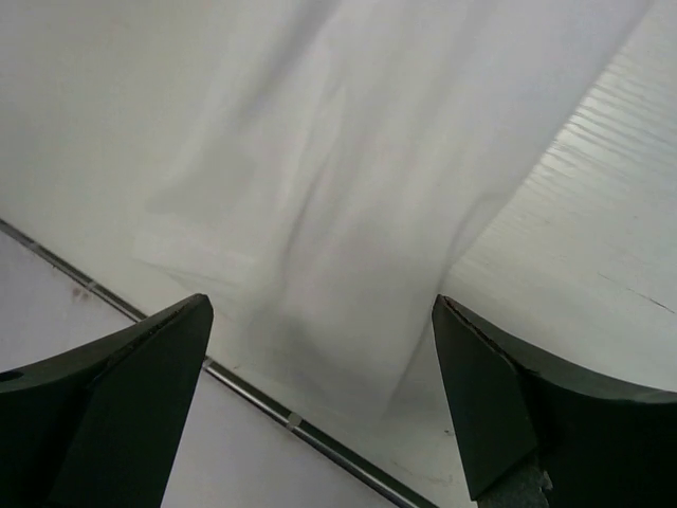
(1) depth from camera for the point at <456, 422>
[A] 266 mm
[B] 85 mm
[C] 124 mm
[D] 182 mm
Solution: C
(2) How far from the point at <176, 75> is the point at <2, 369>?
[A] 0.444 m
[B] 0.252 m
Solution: B
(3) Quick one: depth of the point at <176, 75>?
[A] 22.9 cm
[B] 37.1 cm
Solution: A
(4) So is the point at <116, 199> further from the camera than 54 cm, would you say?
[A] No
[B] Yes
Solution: A
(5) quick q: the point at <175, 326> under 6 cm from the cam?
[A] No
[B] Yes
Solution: A
